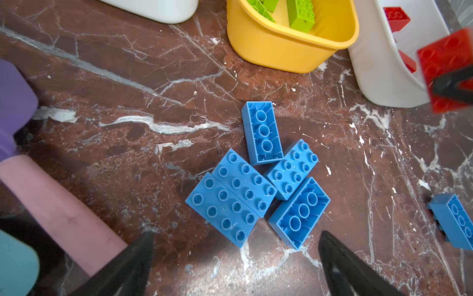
Which way does the lego at (x=212, y=200) slide in the picture if it's pulled toward the blue brick at (x=294, y=218), left or right?
Right.
Seen from the camera, to align the gripper with the blue brick at (x=294, y=218), should I move the blue brick at (x=294, y=218) right or left?
Left.
